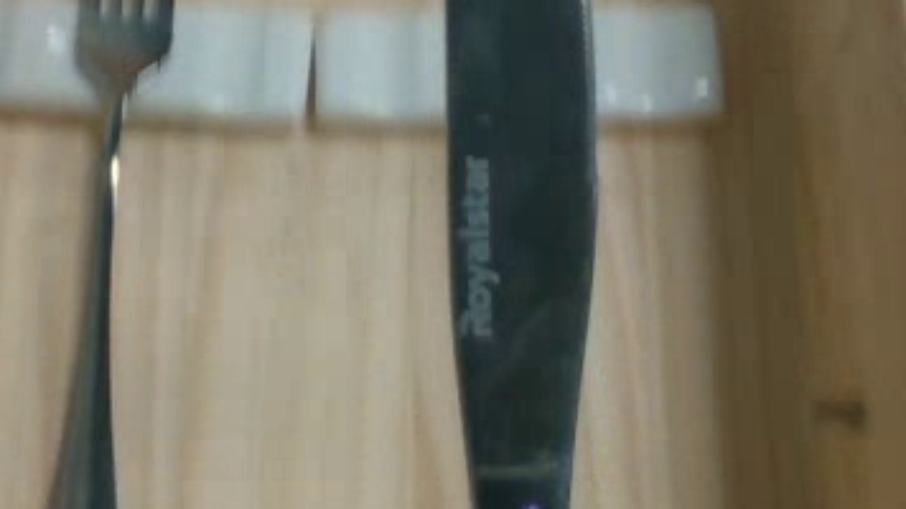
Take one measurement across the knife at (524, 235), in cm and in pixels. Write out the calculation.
True span ≈ 1.5 cm
Opposite edges: (450, 237), (593, 234)
Apparent span = √((593 - 450)² + (237 - 234)²) = 143 px
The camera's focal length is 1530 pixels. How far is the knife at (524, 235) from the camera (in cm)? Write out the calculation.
Distance from the camera = focal length · true span / apparent span = 1530 · 1.5 / 143 = 16.0 cm
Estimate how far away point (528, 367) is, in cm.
17.0
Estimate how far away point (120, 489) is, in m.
0.415
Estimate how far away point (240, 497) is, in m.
0.413
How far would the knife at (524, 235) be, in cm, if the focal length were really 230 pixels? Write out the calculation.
Distance from the camera = focal length · true span / apparent span = 230 · 1.5 / 143 = 2.4 cm
